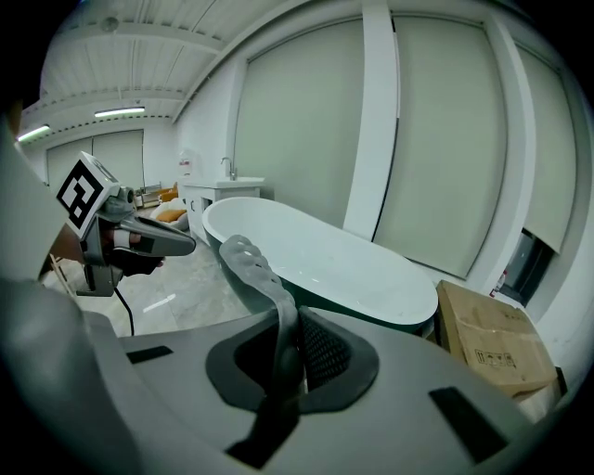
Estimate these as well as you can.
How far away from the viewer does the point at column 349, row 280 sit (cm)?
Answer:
~86 cm
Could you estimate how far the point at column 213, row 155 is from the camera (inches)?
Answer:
~63 in
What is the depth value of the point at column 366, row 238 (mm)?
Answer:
~848 mm
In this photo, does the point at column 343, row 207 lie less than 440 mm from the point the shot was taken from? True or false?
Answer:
False
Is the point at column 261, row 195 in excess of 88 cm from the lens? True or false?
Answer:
True
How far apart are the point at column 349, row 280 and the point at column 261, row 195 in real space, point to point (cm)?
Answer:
~120 cm
